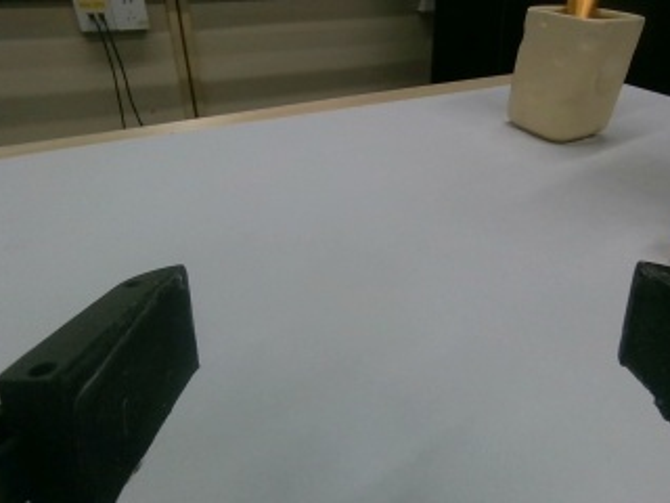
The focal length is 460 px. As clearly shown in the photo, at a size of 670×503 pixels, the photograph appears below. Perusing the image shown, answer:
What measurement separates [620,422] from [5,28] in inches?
58.19

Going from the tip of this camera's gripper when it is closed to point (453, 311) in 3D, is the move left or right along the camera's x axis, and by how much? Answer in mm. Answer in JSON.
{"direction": "right", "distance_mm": 45}

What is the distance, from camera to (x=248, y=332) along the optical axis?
0.726 ft

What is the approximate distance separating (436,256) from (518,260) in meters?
0.049

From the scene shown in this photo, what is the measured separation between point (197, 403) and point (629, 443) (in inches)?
6.81

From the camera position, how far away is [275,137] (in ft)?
1.406

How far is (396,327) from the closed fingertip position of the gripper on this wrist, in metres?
0.116

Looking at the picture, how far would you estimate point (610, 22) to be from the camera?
14.15 inches

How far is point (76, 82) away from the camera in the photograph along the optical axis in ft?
4.211

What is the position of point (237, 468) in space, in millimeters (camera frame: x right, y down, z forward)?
(-35, 79, 166)

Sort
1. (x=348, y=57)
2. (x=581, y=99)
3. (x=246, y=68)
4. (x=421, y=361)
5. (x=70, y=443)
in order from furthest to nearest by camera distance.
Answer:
(x=348, y=57)
(x=246, y=68)
(x=581, y=99)
(x=421, y=361)
(x=70, y=443)

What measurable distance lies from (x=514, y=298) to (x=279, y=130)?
0.937 ft

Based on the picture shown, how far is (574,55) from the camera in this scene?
0.376 meters

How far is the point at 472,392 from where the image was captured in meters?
0.191

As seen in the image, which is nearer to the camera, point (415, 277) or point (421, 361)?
point (421, 361)

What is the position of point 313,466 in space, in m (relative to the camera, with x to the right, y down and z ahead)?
(-0.008, 0.079, 0.167)

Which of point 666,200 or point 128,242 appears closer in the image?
point 128,242

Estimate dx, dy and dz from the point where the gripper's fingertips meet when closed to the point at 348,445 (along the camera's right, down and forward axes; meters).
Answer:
(-0.011, 0.066, 0.060)

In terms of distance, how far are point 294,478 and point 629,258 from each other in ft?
0.778

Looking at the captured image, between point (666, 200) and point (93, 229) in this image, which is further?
point (666, 200)

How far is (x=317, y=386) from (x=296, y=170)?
0.212 m

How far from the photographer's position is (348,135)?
1.423ft

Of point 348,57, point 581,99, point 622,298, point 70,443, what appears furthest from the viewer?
point 348,57

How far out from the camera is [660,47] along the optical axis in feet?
2.896

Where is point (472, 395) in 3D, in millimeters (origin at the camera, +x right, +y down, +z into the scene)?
(59, 61, 191)

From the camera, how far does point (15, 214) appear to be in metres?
0.310

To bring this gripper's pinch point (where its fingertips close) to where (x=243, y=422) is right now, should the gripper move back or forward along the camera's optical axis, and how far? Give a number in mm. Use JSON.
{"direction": "forward", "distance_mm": 69}
